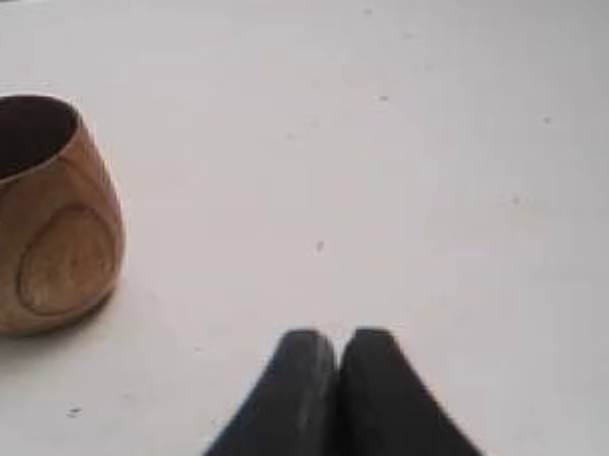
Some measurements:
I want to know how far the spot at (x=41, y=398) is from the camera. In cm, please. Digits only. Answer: 37.1
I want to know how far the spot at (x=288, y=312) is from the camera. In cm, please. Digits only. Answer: 39.5
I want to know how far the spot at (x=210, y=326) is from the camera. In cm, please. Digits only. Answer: 39.3
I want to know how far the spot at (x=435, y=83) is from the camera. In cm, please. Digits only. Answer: 53.1
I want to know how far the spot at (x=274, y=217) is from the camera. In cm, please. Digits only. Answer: 44.7
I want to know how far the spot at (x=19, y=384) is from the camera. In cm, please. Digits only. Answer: 37.8
